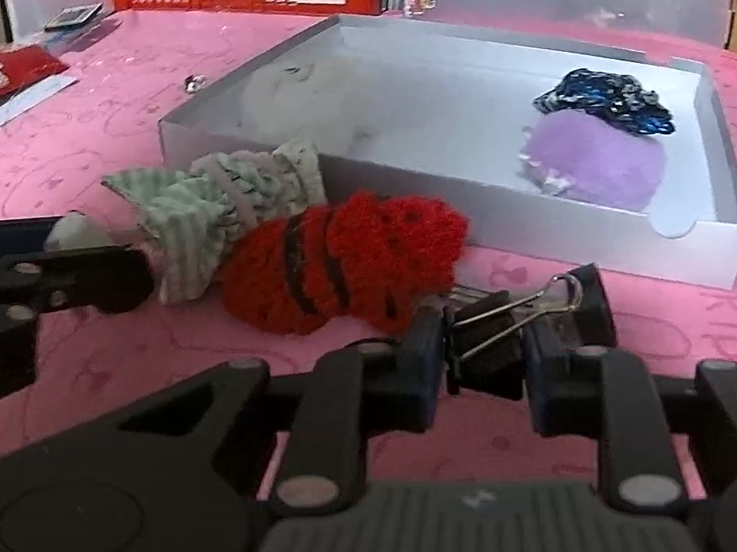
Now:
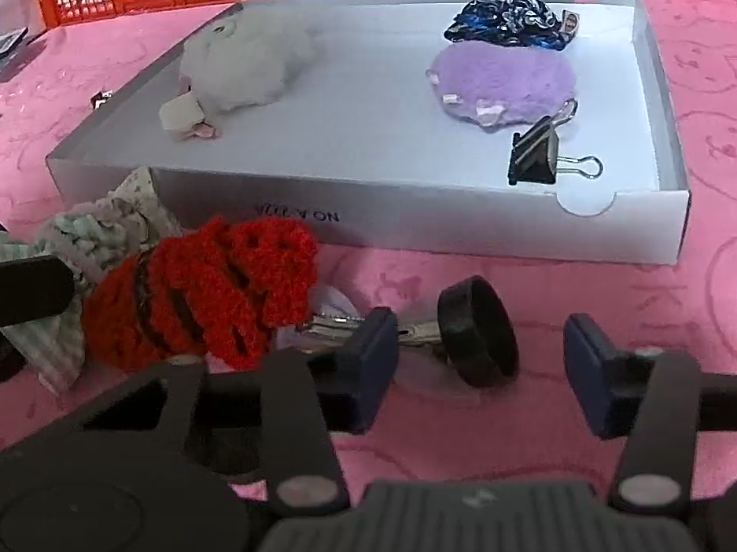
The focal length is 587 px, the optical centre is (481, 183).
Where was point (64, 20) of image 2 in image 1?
[135, 4]
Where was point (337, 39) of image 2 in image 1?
[425, 64]
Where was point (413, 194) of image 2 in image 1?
[535, 195]
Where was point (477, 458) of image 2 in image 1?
hidden
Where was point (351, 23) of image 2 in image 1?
[439, 52]
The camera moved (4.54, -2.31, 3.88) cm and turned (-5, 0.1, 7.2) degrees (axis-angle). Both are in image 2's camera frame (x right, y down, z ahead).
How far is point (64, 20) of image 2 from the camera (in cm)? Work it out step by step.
In image 1: (135, 4)
Lens distortion: too large to triangulate
Depth by eye ≈ 57.8 cm
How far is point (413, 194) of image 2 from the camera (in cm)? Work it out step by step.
In image 1: (535, 195)
Lens distortion: small
Without the rotation = (535, 195) rotated by (5, -0.1, -7.2) degrees = (532, 137)
Disparity in x = 532 − 413 = 119 px
Pixels from centre = 532 − 481 = 51 px
Depth = (focal length × move right − pixels from centre × move ahead) ÷ disparity = (587 × 4.54 − 51 × 3.88) ÷ 119 = (2664.98 − 197.88) ÷ 119 = 2467.1 ÷ 119 = 20.7 cm
